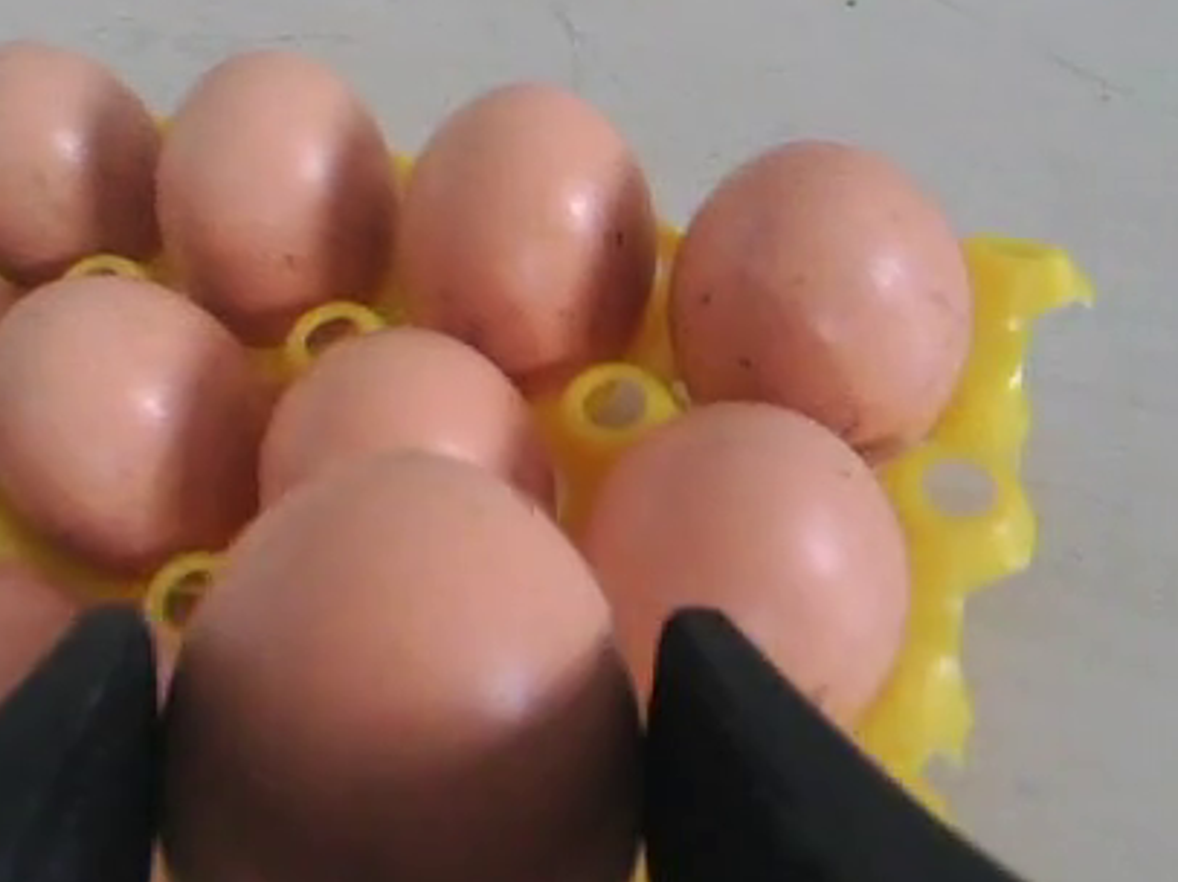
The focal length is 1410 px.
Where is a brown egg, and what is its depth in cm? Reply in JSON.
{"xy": [485, 854], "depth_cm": 7.9}
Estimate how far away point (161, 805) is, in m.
0.11
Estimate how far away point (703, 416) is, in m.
0.18
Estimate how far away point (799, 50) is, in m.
0.30
